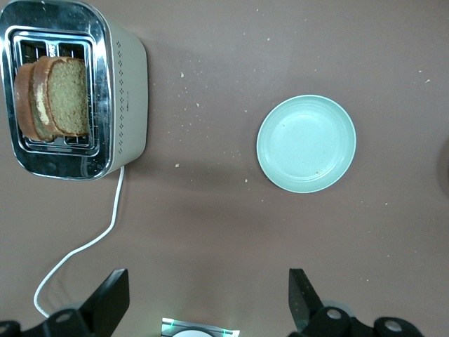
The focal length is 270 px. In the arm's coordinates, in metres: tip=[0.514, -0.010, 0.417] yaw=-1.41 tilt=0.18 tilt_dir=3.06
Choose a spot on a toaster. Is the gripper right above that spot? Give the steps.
Toaster: at (38, 28)
Going straight down, the gripper lands at: (230, 149)
Offset right in the image ≈ -0.245 m
Offset up in the image ≈ 0.198 m
Image right, in the arm's axes = (cos(yaw), sin(yaw)) = (cos(-1.41), sin(-1.41)) = (0.160, -0.987)
Image up, in the arm's axes = (-sin(yaw), cos(yaw)) = (0.987, 0.160)
Move = offset right × image right + offset up × image up = -0.245 × (0.160, -0.987) + 0.198 × (0.987, 0.160) = (0.156, 0.273) m
New position = tip + move = (0.514, -0.010) + (0.156, 0.273) = (0.670, 0.263) m
Distance to move = √(0.156² + 0.273²) = 0.314 m
Lined up (within 0.02 m)? 0.314 ≥ 0.02, so no
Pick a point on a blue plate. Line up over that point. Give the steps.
Blue plate: at (306, 138)
Going straight down, the gripper lands at: (230, 149)
Offset right in the image ≈ 0.157 m
Offset up in the image ≈ 0.023 m
Image right, in the arm's axes = (cos(yaw), sin(yaw)) = (cos(-1.41), sin(-1.41)) = (0.160, -0.987)
Image up, in the arm's axes = (-sin(yaw), cos(yaw)) = (0.987, 0.160)
Move = offset right × image right + offset up × image up = 0.157 × (0.160, -0.987) + 0.023 × (0.987, 0.160) = (0.048, -0.151) m
New position = tip + move = (0.514, -0.010) + (0.048, -0.151) = (0.562, -0.161) m
Distance to move = √(0.048² + (-0.151)²) = 0.158 m
Already lined up (within 0.02 m)? 0.158 ≥ 0.02, so no
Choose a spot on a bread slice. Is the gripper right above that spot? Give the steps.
Bread slice: at (59, 88)
Going straight down, the gripper lands at: (230, 149)
Offset right in the image ≈ -0.213 m
Offset up in the image ≈ 0.121 m
Image right, in the arm's axes = (cos(yaw), sin(yaw)) = (cos(-1.41), sin(-1.41)) = (0.160, -0.987)
Image up, in the arm's axes = (-sin(yaw), cos(yaw)) = (0.987, 0.160)
Move = offset right × image right + offset up × image up = -0.213 × (0.160, -0.987) + 0.121 × (0.987, 0.160) = (0.085, 0.230) m
New position = tip + move = (0.514, -0.010) + (0.085, 0.230) = (0.599, 0.220) m
Distance to move = √(0.085² + 0.230²) = 0.245 m
Lined up (within 0.02 m)? 0.245 ≥ 0.02, so no
